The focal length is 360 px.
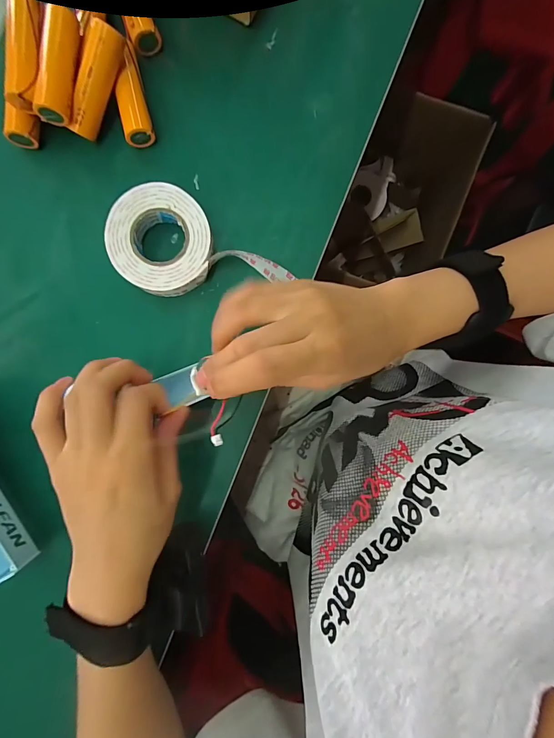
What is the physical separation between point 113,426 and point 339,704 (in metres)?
0.19

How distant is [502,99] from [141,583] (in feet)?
4.55

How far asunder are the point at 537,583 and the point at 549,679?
0.04 metres

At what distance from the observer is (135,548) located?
0.20 m

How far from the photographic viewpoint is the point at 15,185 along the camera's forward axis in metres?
0.28

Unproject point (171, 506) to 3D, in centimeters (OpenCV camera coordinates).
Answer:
(-6.2, 8.2, 21.4)

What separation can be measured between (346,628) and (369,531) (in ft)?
0.17

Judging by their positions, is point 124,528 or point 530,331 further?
point 530,331

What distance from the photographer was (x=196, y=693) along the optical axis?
65.9cm

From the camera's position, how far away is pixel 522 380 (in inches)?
9.79

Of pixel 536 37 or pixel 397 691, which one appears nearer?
pixel 397 691

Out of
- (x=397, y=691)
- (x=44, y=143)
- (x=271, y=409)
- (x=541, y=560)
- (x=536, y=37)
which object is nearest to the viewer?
(x=541, y=560)

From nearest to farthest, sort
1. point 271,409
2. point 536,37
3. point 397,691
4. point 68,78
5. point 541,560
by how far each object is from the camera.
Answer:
point 541,560 → point 397,691 → point 68,78 → point 271,409 → point 536,37

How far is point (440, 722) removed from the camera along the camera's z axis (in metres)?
0.15

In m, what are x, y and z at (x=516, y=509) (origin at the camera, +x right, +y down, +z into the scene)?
(0.113, 0.066, 0.169)

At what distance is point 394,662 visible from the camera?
182mm

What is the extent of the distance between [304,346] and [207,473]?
164 mm

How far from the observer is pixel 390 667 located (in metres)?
0.18

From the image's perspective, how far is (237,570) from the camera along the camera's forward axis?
81.2 centimetres

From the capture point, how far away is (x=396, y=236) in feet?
2.50

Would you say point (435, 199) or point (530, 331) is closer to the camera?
point (530, 331)

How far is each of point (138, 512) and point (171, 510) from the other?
22 millimetres

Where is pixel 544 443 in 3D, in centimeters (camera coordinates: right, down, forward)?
(13.0, 3.6, 17.5)
